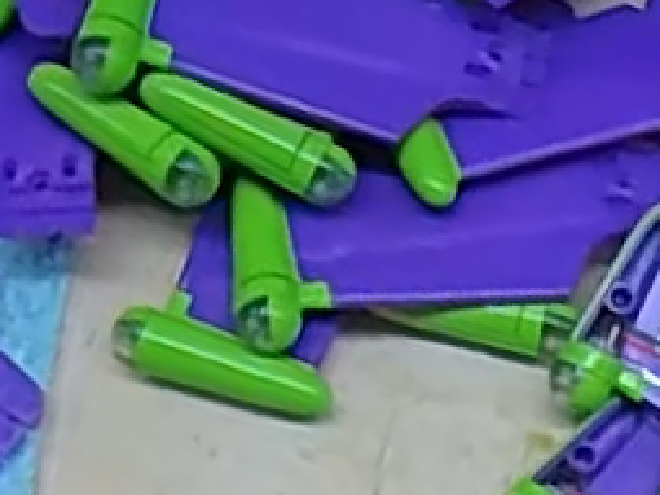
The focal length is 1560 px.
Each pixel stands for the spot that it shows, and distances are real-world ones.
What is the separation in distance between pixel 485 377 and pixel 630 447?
33 mm

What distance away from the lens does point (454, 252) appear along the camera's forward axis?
0.311m

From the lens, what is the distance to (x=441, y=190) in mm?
310

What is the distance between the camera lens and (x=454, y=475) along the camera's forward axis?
0.300 meters

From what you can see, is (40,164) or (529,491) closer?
(529,491)

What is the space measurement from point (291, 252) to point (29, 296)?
0.187ft

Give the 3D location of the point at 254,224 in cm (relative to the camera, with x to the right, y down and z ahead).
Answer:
(-1.5, -0.5, 31.3)

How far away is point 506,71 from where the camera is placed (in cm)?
32.1

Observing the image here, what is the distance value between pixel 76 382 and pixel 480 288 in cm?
8.2

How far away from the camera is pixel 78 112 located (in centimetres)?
31.6

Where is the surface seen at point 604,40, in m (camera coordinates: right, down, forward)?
(0.059, -0.045, 0.333)

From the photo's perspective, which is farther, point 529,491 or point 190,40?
point 190,40

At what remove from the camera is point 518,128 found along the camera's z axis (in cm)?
31.8

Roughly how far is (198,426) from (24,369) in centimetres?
3.7

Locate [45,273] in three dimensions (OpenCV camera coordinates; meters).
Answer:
(-0.058, 0.006, 0.330)

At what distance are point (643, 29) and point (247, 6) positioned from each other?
86 millimetres

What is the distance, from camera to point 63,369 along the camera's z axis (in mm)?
316

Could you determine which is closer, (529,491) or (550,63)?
(529,491)

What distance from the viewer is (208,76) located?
12.30 inches

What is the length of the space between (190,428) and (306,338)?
0.094 feet

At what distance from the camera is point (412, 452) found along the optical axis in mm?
303
